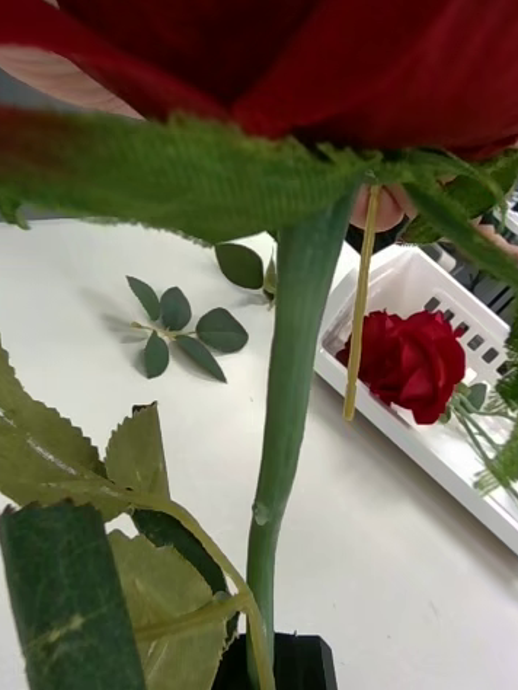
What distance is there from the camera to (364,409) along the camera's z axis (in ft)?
1.832

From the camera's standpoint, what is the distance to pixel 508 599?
0.507 metres

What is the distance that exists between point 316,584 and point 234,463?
0.351 feet

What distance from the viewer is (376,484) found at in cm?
52.3

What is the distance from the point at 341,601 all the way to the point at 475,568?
0.181 metres

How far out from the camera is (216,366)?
51.5 cm

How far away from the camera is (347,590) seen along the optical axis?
0.409 m

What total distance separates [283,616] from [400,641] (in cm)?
10.2

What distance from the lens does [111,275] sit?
532 mm

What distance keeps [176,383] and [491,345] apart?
45.2cm

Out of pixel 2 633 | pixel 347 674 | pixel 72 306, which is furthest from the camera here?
pixel 72 306

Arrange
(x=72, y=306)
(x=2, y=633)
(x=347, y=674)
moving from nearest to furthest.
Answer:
(x=2, y=633)
(x=347, y=674)
(x=72, y=306)

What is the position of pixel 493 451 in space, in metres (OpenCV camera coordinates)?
(0.284, 0.130, 0.679)

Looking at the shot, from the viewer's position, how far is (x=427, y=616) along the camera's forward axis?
1.423 feet

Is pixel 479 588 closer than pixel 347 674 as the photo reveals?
No

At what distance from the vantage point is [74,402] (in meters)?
0.398

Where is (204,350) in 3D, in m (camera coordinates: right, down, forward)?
(-0.049, 0.005, 0.521)

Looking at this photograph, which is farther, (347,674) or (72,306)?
(72,306)

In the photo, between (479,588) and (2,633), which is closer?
(2,633)

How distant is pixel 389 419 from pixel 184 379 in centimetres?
20.4

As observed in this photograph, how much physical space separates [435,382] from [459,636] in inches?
8.58

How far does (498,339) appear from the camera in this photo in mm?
725

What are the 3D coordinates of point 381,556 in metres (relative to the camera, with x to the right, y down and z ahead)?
(0.100, 0.172, 0.455)
